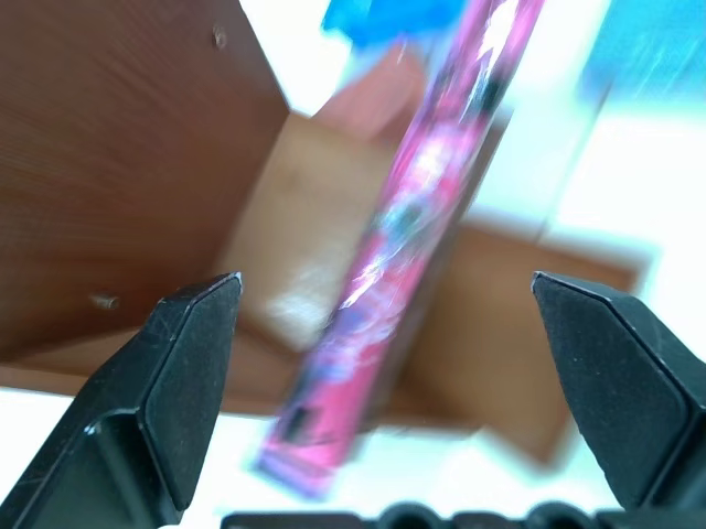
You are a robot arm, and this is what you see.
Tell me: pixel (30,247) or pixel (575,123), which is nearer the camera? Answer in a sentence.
Of pixel (575,123) and pixel (30,247), the one nearer the lens is pixel (30,247).
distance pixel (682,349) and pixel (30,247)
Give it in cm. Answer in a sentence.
The actual distance between pixel (682,349) and pixel (30,247) is close to 20.8 cm.
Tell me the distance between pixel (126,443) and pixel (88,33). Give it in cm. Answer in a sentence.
Measured in 3D, the distance from pixel (126,443) to pixel (88,33) is 16.4 cm.
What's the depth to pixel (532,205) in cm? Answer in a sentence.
The range from the camera to pixel (532,205) is 36.9 cm.
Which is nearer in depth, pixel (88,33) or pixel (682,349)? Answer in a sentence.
In this photo, of pixel (88,33) and pixel (682,349), the one closer to the camera is pixel (682,349).
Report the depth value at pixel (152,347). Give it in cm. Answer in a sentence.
The distance between the lens and pixel (152,347) is 7.0 cm.
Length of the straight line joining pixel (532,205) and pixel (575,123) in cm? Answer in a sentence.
In the real scene, pixel (532,205) and pixel (575,123) are separated by 7.6 cm, point to point.
